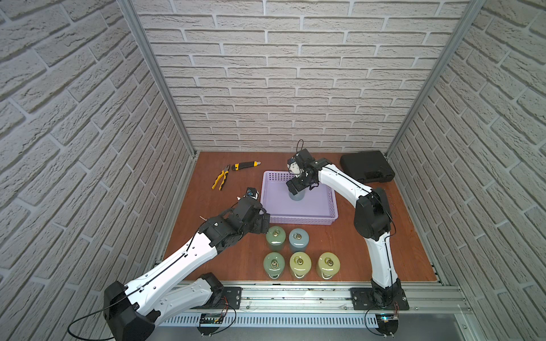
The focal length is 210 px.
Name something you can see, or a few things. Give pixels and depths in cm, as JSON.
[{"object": "blue tea canister", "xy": [298, 238], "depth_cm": 80.9}, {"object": "aluminium base rail", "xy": [274, 304], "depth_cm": 74.7}, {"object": "black plastic tool case", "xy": [371, 166], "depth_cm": 110.0}, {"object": "yellow black pliers", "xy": [224, 173], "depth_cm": 110.6}, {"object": "yellow black utility knife", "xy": [235, 167], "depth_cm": 113.9}]
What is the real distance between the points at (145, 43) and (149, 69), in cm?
9.7
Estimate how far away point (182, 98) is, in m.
1.002
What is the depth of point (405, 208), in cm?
100.6
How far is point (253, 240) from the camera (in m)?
0.897
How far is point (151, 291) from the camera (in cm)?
40.9
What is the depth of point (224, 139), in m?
1.188
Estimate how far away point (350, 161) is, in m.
1.132
